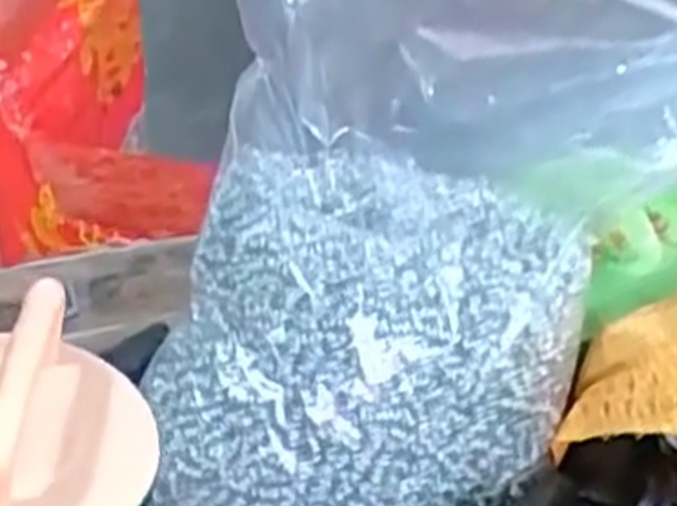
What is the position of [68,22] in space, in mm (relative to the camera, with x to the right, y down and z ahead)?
(-156, -133, 664)

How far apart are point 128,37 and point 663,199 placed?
16.83 inches

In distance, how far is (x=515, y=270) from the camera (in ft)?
1.065

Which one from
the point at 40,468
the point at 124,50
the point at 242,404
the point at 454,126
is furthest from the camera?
the point at 124,50

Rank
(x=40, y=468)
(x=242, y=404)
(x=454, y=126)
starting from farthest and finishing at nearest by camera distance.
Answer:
(x=454, y=126) > (x=242, y=404) > (x=40, y=468)

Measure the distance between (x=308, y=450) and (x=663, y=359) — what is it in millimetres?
96

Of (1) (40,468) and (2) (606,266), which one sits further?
(2) (606,266)

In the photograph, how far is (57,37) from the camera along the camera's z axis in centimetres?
65.2

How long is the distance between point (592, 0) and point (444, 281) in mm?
98

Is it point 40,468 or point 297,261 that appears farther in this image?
point 297,261

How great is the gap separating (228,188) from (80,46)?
15.22 inches

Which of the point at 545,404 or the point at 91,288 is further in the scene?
the point at 91,288

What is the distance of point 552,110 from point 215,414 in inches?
5.52

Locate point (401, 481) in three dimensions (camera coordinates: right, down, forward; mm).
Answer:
(17, 61, 309)

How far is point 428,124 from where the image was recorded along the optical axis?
0.346 m

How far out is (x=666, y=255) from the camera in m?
0.436

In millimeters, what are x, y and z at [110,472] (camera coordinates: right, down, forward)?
(-46, 44, 230)

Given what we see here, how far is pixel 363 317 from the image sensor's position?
302mm

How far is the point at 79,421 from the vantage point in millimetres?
242

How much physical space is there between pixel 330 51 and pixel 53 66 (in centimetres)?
35.2

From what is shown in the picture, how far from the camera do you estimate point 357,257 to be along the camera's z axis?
1.027ft

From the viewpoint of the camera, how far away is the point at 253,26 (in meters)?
0.323

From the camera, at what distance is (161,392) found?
12.79 inches
